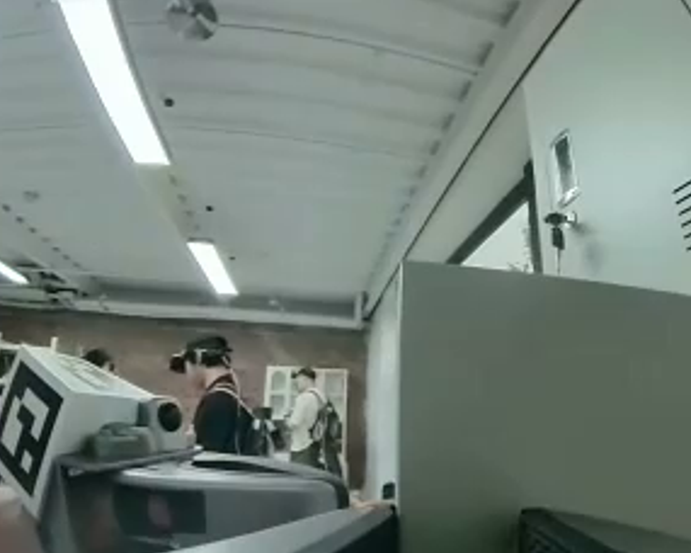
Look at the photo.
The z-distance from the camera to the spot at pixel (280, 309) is 5.00 m.
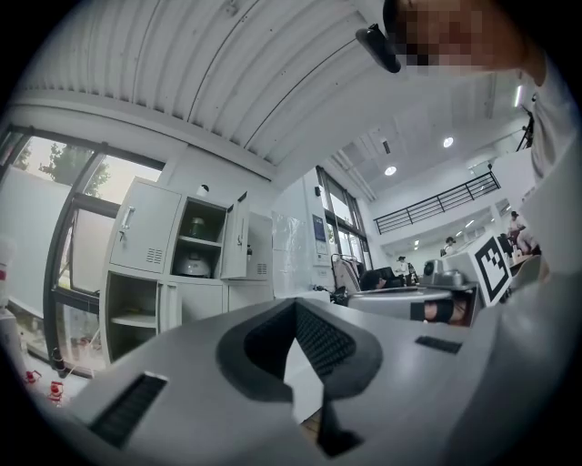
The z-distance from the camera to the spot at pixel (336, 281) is 2.18 m.
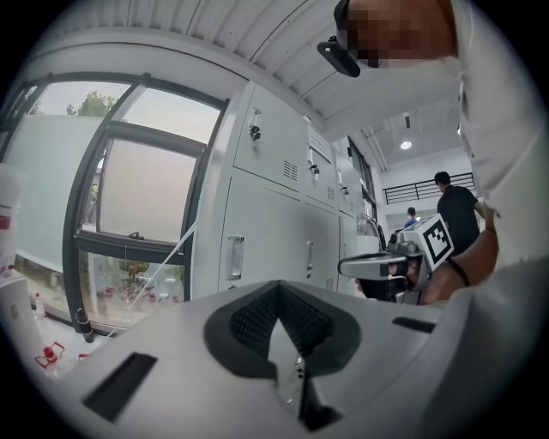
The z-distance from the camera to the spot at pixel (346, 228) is 0.70 m.
